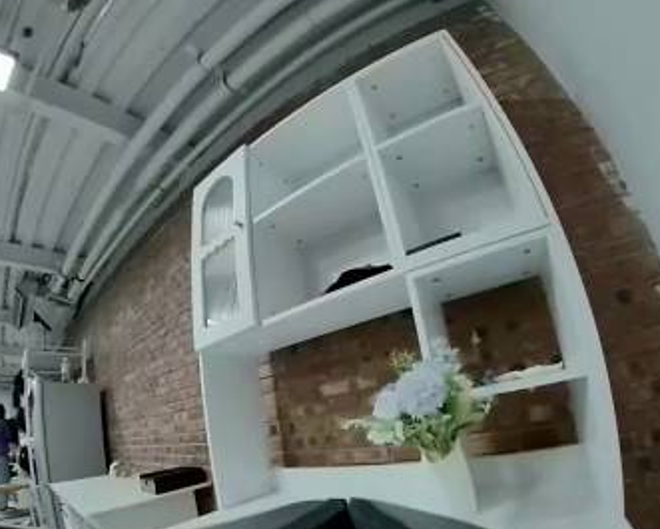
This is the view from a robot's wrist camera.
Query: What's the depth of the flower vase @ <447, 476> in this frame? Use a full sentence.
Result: In camera coordinates, the flower vase @ <447, 476> has a depth of 29.3 cm.
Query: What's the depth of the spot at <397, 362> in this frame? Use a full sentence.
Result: In camera coordinates, the spot at <397, 362> has a depth of 40.2 cm.
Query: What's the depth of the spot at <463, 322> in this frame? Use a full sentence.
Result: In camera coordinates, the spot at <463, 322> has a depth of 75.0 cm.
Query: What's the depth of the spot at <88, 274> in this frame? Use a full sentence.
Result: In camera coordinates, the spot at <88, 274> has a depth of 242.2 cm.
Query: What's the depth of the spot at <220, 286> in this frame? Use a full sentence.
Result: In camera coordinates, the spot at <220, 286> has a depth of 89.2 cm.
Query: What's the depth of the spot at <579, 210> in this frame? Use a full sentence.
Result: In camera coordinates, the spot at <579, 210> has a depth of 68.2 cm.
